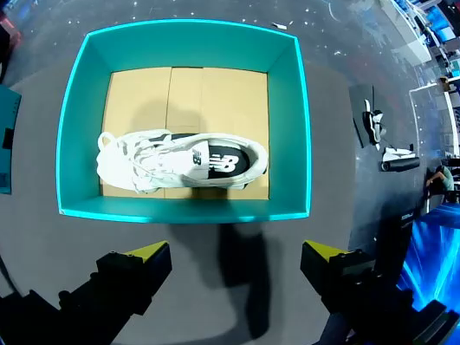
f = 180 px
Suppose you tipped the photo onto its side so its top edge faced right. Which of the shoebox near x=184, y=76 or the shoe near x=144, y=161 would sit nearer the left edge?
Answer:
the shoe
Moving sideways, through which edge could the shoe leave the frame only after the longer trip: left or right?
Answer:
right
Suppose another picture is butted against this photo's left edge. Is the shoe nearer that shared border than the opposite edge?
Answer:
yes
